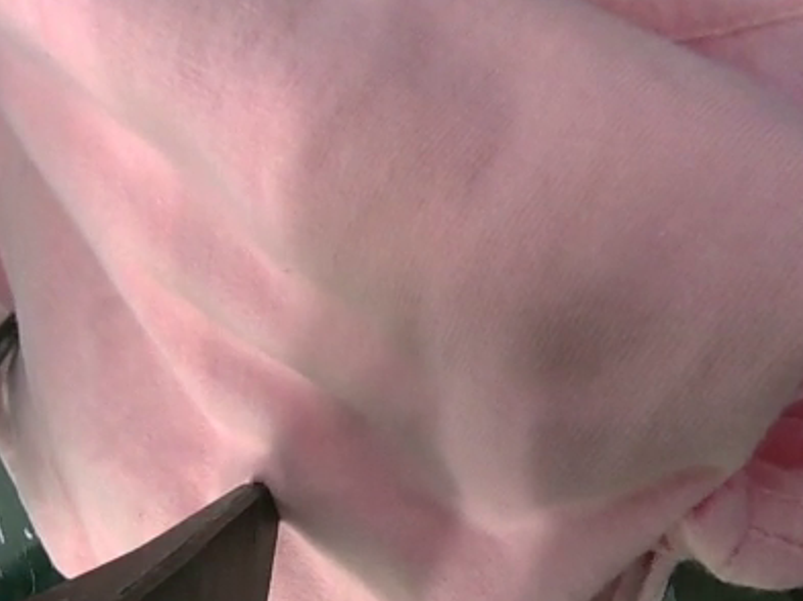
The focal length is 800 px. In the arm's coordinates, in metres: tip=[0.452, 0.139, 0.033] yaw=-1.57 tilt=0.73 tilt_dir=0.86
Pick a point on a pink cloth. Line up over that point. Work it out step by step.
Pink cloth: pixel (613, 256)
Going straight down, the gripper lands at: (464, 511)
Gap right in the image ≈ 0.036 m
Gap up in the image ≈ 0.057 m
Image right, in the arm's axes = (cos(yaw), sin(yaw)) = (cos(-1.57), sin(-1.57)) = (0.001, -1.000)
Image up, in the arm's axes = (-sin(yaw), cos(yaw)) = (1.000, 0.001)
Move = gap right * image right + gap up * image up = 0.036 * (0.001, -1.000) + 0.057 * (1.000, 0.001) = (0.057, -0.036) m
Target = tip + move = (0.452, 0.139) + (0.057, -0.036) = (0.509, 0.103) m
Length of the move = sqrt(0.057^2 + (-0.036)^2) = 0.067 m
Lined up before moving (within 0.02 m)? 0.067 >= 0.02, so no
